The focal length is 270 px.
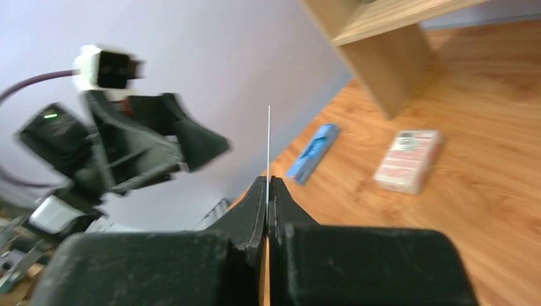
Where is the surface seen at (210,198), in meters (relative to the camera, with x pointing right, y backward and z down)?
(-0.174, -0.839, 0.144)

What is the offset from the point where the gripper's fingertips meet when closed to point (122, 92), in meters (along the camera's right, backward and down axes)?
(-0.147, -0.137, -0.080)

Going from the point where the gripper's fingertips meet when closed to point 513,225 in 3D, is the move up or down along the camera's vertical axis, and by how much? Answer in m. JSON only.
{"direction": "down", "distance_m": 0.067}

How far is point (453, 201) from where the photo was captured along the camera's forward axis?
37.3 centimetres

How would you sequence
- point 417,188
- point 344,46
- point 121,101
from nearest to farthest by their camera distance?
1. point 121,101
2. point 417,188
3. point 344,46

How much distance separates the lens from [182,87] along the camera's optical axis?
2.333 feet

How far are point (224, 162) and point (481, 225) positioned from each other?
0.62 metres

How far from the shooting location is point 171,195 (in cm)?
79.8

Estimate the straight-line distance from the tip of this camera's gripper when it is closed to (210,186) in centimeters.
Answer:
70.2

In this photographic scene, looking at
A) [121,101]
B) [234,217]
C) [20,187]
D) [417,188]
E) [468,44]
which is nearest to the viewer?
[234,217]

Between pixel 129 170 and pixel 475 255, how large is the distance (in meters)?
0.39

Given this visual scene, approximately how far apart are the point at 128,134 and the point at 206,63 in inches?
20.33

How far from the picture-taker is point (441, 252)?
0.104 ft

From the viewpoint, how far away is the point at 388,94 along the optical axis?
0.55 m

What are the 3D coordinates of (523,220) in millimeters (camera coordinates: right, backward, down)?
(290, -307, 79)

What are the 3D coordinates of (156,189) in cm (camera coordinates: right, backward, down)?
(-31.7, -77.8, 10.7)

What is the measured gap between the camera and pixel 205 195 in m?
0.83

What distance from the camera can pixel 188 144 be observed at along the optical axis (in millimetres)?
297

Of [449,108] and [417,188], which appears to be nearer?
[417,188]

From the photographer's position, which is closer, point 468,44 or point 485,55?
point 485,55

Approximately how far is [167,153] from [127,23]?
0.56 metres

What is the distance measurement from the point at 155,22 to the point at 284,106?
396 mm

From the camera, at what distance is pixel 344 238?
3.3cm

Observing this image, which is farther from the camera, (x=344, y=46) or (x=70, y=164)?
(x=344, y=46)

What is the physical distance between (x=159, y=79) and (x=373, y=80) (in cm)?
50.6

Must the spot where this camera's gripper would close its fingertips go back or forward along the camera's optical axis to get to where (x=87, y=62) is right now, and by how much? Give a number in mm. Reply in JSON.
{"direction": "forward", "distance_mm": 117}

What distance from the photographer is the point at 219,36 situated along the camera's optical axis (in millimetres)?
697
